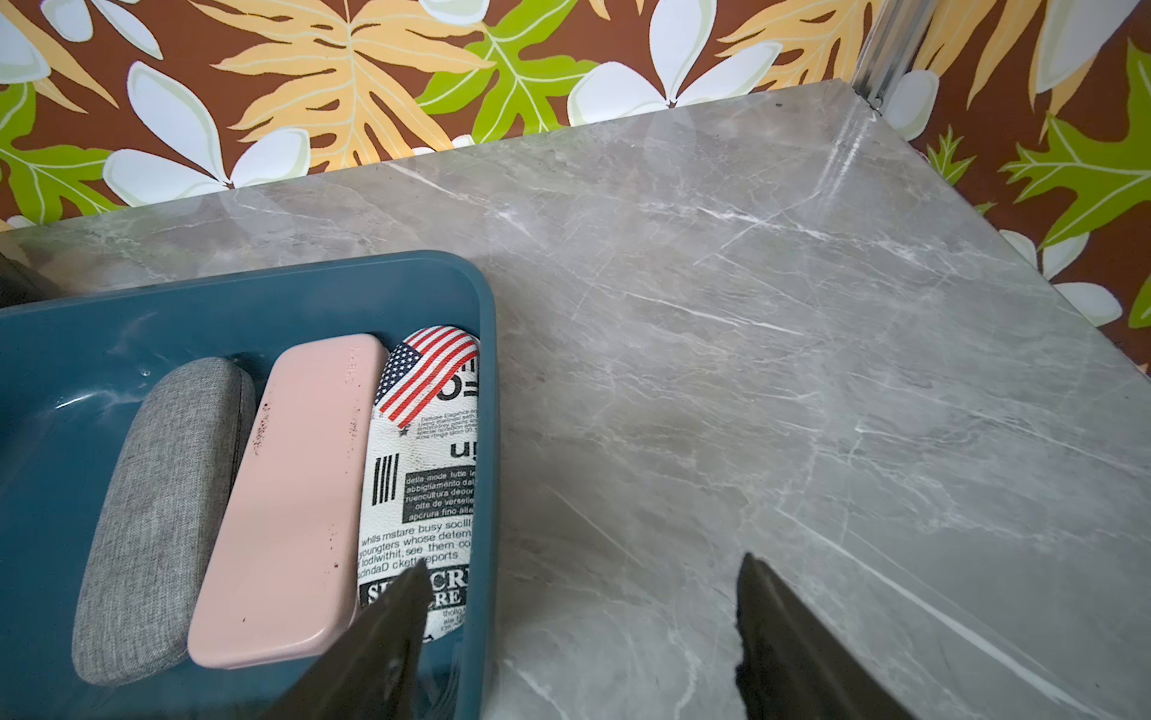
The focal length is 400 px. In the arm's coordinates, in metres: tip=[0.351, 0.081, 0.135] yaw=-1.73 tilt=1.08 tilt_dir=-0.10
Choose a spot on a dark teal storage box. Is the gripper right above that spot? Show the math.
Dark teal storage box: at (93, 376)
Where the gripper would land: (601, 629)
Error right in the picture ~ -0.347 m
Error up in the picture ~ 0.135 m
Picture right, in the arm's axes = (cos(yaw), sin(yaw)) = (cos(-1.73), sin(-1.73)) = (-0.159, -0.987)
Picture up, in the arm's axes = (-sin(yaw), cos(yaw)) = (0.987, -0.159)
Move = error right * picture right + error up * picture up = -0.347 * (-0.159, -0.987) + 0.135 * (0.987, -0.159) = (0.188, 0.321) m
New position = tip + move = (0.351, 0.081) + (0.188, 0.321) = (0.539, 0.402) m
Distance to move = sqrt(0.188**2 + 0.321**2) = 0.372 m
Lined up (within 0.02 m)? 0.372 >= 0.02, so no
